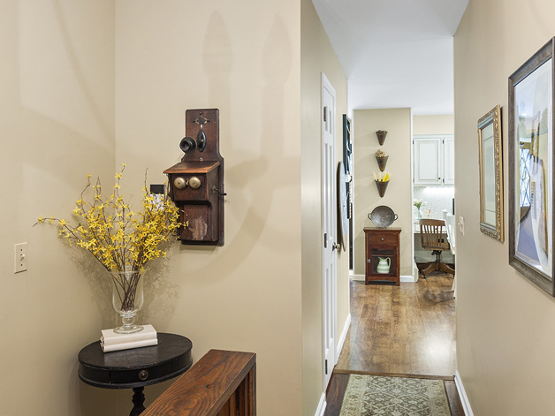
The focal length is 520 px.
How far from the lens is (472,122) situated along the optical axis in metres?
2.97

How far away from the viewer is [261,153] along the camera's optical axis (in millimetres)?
2666

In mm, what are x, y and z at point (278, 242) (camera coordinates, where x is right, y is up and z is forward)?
(10, -173, 2658)

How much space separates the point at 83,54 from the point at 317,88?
136 cm

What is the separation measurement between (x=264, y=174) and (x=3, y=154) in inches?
46.1

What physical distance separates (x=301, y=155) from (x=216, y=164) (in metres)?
0.44

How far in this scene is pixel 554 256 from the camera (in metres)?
1.41

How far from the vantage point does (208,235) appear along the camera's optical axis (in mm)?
2684

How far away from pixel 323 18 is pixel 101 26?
4.45 ft

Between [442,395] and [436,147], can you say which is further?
[436,147]

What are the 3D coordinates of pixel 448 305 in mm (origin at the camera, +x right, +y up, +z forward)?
(2036, -1148, 6151)

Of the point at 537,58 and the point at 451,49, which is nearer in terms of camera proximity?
the point at 537,58

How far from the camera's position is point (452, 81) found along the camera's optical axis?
18.0ft

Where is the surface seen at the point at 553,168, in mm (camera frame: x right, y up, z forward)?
(766, 111, 1409)

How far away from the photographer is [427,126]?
830 cm

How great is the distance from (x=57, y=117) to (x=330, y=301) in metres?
2.32

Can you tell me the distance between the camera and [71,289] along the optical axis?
2.51 metres

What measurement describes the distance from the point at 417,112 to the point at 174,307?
6125 mm

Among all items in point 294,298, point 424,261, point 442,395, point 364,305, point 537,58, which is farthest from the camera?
point 424,261

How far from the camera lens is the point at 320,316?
11.0 feet

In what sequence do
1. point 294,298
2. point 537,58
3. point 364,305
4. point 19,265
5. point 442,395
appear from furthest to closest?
point 364,305 → point 442,395 → point 294,298 → point 19,265 → point 537,58

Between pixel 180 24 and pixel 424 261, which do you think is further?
pixel 424 261

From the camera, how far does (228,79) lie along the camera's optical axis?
2.69 m
